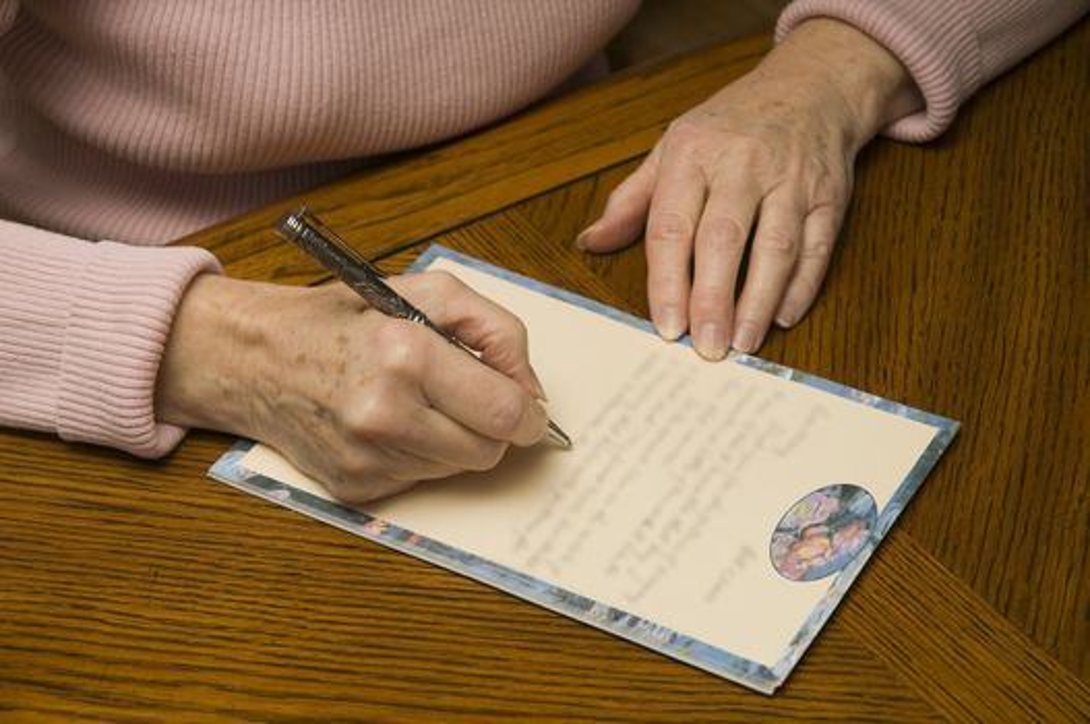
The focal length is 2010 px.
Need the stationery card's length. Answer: 9.1 inches
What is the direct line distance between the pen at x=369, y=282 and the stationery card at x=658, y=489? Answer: 4.8 inches
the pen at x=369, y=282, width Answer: 0.4 inches
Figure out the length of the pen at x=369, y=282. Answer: 4.9 inches
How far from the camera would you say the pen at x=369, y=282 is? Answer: 27.3 inches
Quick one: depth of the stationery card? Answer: 27.2 inches
